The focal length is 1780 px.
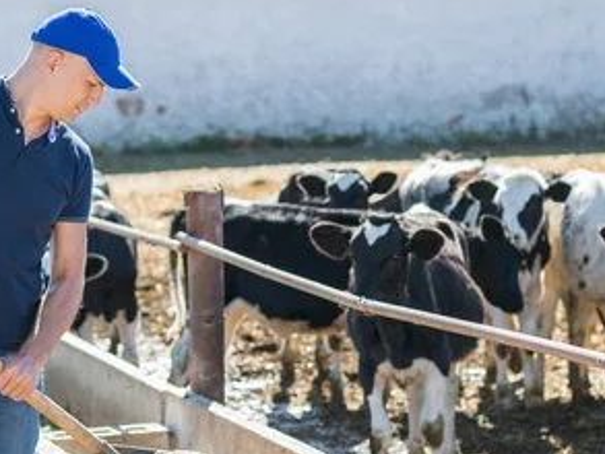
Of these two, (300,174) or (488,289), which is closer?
(488,289)

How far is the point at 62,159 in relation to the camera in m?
5.21

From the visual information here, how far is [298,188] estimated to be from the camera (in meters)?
14.3

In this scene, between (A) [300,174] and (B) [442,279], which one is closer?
(B) [442,279]

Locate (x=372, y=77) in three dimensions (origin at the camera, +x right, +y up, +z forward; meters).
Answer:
(1.25, 2.66, 31.61)

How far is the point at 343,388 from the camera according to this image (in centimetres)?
1204

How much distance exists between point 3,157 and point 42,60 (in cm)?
30

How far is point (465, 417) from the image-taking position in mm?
11492

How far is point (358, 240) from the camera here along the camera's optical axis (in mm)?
9764

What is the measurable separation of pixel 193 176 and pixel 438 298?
49.3ft

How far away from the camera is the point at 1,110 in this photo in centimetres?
509

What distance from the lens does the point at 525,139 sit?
1261 inches

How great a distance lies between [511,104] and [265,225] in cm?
2045

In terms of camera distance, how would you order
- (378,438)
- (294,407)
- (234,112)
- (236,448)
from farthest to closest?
1. (234,112)
2. (294,407)
3. (378,438)
4. (236,448)

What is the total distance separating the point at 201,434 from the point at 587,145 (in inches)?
951

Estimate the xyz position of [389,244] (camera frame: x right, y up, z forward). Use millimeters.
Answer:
(472, -95, 9709)

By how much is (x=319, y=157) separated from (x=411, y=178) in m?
15.1

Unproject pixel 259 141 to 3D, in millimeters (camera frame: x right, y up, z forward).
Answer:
(-753, 1489, 30924)

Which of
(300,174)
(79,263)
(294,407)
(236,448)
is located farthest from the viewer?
(300,174)

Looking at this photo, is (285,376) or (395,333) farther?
(285,376)

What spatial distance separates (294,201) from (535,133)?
18520 millimetres

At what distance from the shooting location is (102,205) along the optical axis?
12949mm

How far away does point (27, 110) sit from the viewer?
16.8 ft
